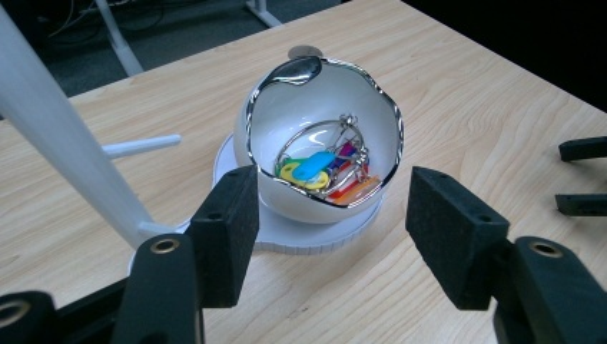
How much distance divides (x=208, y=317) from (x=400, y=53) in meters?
0.42

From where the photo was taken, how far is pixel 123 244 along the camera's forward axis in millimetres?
264

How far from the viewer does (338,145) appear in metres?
0.29

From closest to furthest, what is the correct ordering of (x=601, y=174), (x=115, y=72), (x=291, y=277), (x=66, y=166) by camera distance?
(x=66, y=166) < (x=291, y=277) < (x=601, y=174) < (x=115, y=72)

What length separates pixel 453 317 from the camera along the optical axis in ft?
0.81

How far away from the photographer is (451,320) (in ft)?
0.80

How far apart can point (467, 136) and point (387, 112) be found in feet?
0.53

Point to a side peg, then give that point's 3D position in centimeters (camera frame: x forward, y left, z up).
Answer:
[139,145], at (16.7, 8.9, 1.5)

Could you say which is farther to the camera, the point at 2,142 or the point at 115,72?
the point at 115,72

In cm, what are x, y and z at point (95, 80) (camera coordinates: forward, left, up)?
(134.3, 90.9, 39.8)

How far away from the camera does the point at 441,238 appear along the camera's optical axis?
83 millimetres

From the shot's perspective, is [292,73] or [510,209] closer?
[292,73]

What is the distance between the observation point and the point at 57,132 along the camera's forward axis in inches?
4.73

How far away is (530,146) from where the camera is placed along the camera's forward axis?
0.36m

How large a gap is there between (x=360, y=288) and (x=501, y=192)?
7.37 inches

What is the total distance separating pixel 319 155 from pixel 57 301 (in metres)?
0.23

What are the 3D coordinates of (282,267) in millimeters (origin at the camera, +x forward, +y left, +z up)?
(261, 18, -80)

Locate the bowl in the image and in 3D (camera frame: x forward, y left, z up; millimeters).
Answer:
[301,122], at (298, 2, 48)

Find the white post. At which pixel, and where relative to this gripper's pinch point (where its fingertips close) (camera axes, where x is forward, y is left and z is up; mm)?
(65, 144), offset (10, 105, 19)

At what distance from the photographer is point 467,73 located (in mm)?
438
